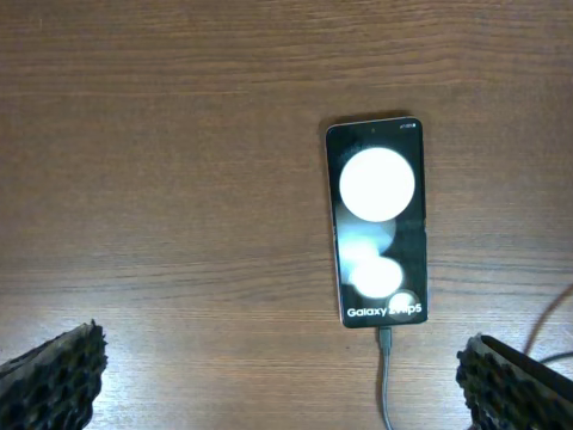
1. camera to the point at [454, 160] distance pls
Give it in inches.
The depth is 11.5 in.
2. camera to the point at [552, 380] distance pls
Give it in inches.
The depth is 2.7 in.
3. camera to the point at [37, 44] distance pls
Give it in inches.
The depth is 11.9 in.
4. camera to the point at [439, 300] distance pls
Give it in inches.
The depth is 12.4 in.
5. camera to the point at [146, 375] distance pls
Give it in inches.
The depth is 13.9 in.
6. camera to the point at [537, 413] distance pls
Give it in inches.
The depth is 2.8 in.
